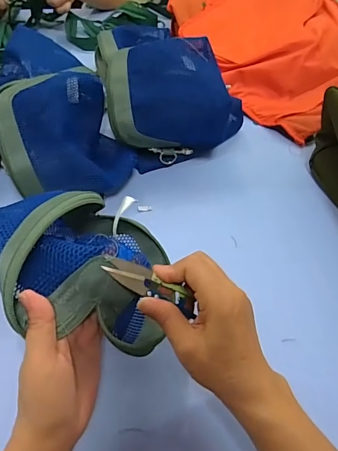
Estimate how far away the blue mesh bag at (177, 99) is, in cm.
59.1
